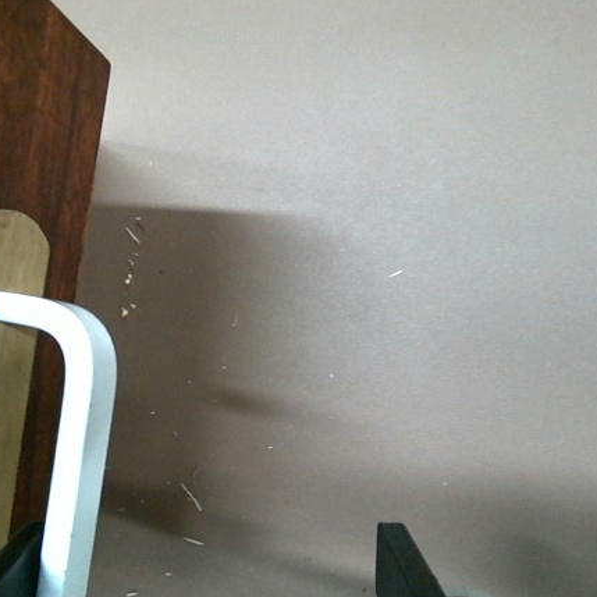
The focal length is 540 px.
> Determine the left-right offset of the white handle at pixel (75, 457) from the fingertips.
left by 0.033m
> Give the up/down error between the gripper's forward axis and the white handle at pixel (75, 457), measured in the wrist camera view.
up by 0.036m
